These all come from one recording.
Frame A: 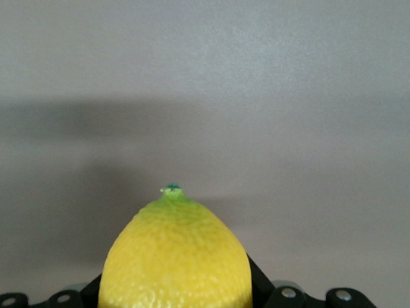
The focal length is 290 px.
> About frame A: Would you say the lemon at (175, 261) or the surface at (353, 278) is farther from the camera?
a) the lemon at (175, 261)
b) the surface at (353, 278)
b) the surface at (353, 278)
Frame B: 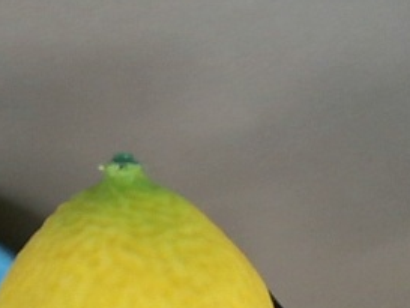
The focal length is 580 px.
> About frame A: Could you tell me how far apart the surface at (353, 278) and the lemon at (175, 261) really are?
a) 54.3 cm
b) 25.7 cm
b) 25.7 cm
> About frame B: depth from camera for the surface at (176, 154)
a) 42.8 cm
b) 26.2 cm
b) 26.2 cm
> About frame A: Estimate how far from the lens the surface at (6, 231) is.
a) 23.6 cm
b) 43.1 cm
a) 23.6 cm
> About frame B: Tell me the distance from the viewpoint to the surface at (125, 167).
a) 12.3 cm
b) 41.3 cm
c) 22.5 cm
a) 12.3 cm
